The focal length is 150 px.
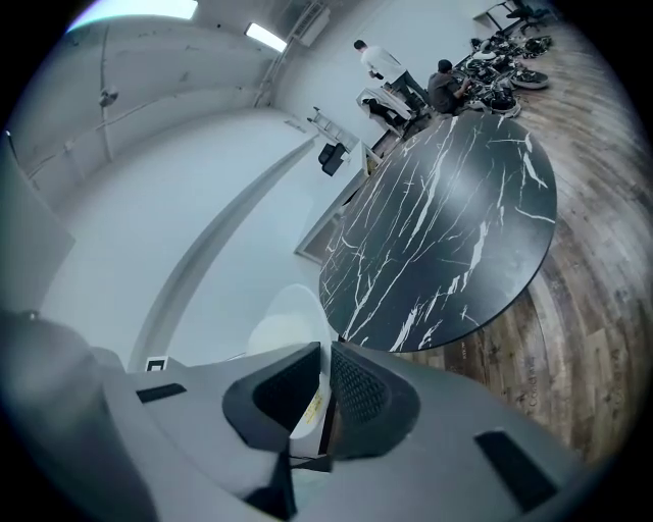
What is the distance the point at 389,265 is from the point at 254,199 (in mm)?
1670

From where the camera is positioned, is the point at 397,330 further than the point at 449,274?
Yes

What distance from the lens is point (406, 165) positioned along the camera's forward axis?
44.1 cm

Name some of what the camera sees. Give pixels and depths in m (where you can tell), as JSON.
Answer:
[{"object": "plate", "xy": [280, 325]}, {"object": "person", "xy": [380, 61]}, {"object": "table", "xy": [458, 235], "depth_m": 0.207}]

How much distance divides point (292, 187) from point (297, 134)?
1.794 m

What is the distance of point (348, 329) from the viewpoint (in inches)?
13.55

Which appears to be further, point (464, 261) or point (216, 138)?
point (216, 138)

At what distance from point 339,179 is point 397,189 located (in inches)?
35.05

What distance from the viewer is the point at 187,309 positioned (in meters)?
0.802

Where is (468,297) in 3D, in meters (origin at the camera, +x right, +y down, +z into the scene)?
(0.189, 0.044, 0.160)

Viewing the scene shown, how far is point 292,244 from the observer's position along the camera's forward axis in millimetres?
1538

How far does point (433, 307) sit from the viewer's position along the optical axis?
20.2 centimetres

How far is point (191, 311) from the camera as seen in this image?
2.668 feet

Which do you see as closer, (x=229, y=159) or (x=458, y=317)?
(x=458, y=317)

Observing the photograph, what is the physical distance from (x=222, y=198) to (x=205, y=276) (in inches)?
27.25

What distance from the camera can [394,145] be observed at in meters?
2.411

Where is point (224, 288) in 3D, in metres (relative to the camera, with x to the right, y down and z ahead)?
(-0.761, 0.176, 1.014)

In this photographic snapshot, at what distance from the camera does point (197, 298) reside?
0.873 m
